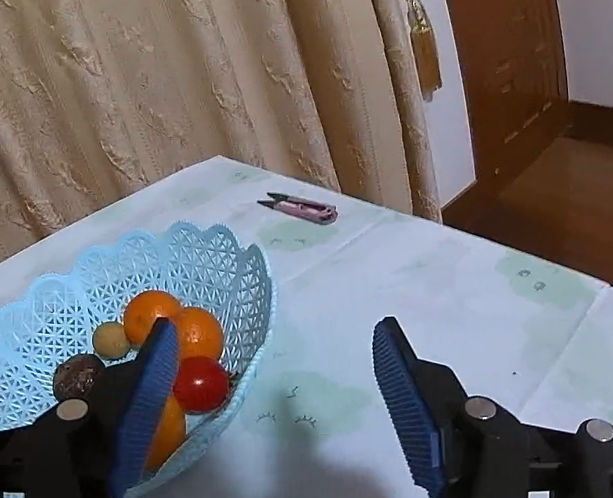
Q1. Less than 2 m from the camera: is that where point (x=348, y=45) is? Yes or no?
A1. Yes.

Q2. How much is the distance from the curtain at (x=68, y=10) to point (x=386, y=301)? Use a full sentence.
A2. The distance of the curtain at (x=68, y=10) from point (x=386, y=301) is about 0.604 m.

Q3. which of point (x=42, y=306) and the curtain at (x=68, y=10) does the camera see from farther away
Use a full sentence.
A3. Between point (x=42, y=306) and the curtain at (x=68, y=10), the greater distance from the camera belongs to the curtain at (x=68, y=10).

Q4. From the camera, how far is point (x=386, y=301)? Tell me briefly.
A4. The distance from the camera to point (x=386, y=301) is 0.248 m.

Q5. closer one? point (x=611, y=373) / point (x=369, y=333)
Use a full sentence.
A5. Between point (x=611, y=373) and point (x=369, y=333), the lens is nearest to point (x=611, y=373).

